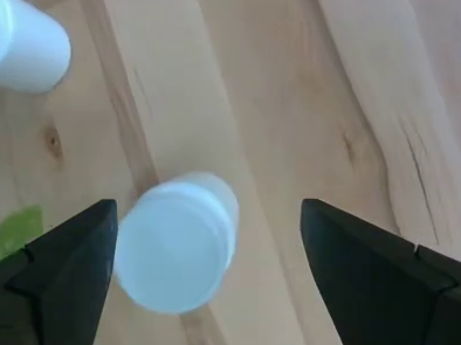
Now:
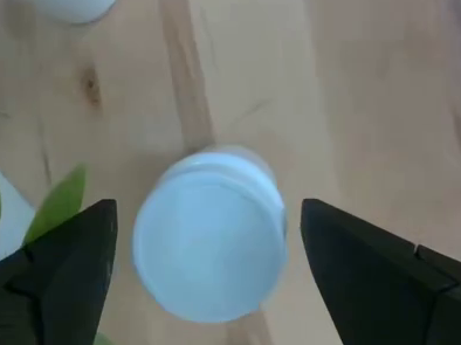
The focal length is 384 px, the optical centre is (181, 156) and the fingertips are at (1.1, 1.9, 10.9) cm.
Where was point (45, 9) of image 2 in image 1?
[11, 88]
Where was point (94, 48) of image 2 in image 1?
[53, 111]
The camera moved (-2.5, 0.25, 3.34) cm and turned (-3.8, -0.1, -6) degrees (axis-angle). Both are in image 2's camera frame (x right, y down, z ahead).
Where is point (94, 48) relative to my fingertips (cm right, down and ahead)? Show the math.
Same point in image 1: (53, 111)
Lens distortion: small
Corrected for the turn = (53, 111) rotated by (3.8, 0.1, 6) degrees = (59, 72)
Disparity in x = 59 - 94 = -35 px
Pixels from centre = 59 - 181 = -122 px
Depth = (focal length * move right - pixels from centre * move ahead) / disparity = (384 * (-2.5) - (-122) * 3.34) / (-35) = (-960 - (-407.48)) / (-35) = -552.52 / (-35) = 15.8 cm
Right of the camera = (x - centre x) * depth / focal length = (94 - 181) * 15.8 / 384 = -3.6 cm
Down from the camera = (y - centre y) * depth / focal length = (48 - 156) * 15.8 / 384 = -4.4 cm
Offset = (right, down, depth) - fingertips = (-3.6, -4.4, 15.8) - (1.1, 1.9, 10.9) = (-4.7, -6.3, 4.9) cm
Between the fingers? no
